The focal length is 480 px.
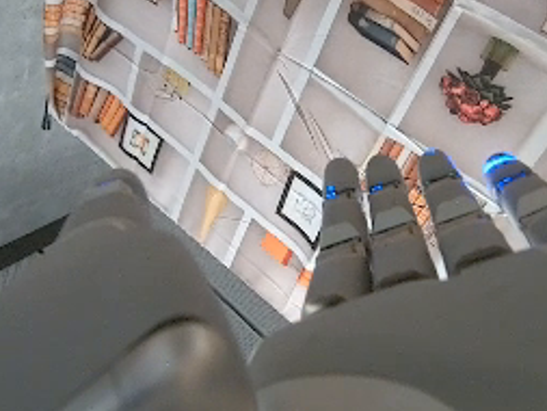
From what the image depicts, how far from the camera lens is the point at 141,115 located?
102.5 centimetres

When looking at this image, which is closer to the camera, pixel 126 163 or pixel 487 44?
pixel 487 44

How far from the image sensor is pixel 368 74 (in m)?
0.73

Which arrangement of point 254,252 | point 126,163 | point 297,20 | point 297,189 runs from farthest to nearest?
1. point 126,163
2. point 254,252
3. point 297,189
4. point 297,20

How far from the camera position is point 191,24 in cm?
89.2

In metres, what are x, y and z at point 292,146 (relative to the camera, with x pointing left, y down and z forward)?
(-0.035, -0.101, 0.852)

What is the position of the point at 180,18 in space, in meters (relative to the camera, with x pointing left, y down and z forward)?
(0.178, -0.332, 0.896)

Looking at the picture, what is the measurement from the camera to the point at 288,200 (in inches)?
35.25

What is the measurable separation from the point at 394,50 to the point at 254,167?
1.110 ft

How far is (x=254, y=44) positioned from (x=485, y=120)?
401 mm

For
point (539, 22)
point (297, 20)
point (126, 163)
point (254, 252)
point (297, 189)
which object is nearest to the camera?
point (539, 22)

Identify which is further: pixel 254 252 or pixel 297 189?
pixel 254 252

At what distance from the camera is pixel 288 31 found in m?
0.79

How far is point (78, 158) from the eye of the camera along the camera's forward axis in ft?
5.72

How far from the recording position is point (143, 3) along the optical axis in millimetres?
926

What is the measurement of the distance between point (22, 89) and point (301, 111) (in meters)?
0.95

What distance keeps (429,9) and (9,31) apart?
106.7 cm

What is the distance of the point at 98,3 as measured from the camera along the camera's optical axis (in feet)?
3.27

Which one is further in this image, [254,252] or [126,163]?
[126,163]

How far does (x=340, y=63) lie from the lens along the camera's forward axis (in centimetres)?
75.3

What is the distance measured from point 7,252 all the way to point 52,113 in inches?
28.20

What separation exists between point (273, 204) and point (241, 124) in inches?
6.00

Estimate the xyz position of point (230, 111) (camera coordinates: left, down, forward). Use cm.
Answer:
(8.2, -16.7, 90.2)
